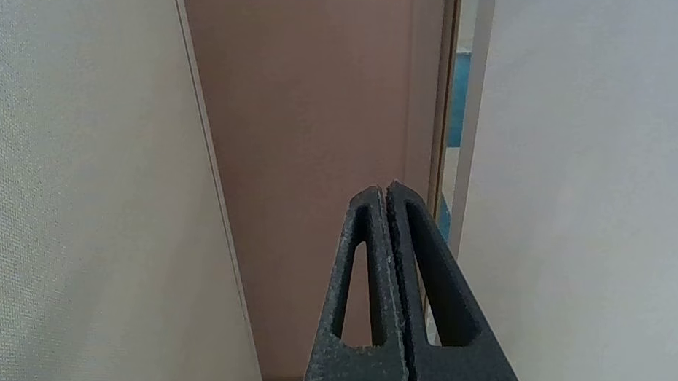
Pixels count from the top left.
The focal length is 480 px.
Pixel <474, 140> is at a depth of 53.7 centimetres.
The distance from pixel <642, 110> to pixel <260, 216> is 51.1 centimetres.
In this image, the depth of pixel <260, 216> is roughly 73.2 centimetres.
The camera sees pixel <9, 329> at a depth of 21.1 centimetres.
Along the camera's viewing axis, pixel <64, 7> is 27.3 centimetres out.
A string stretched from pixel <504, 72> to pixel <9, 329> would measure 45.2 centimetres.
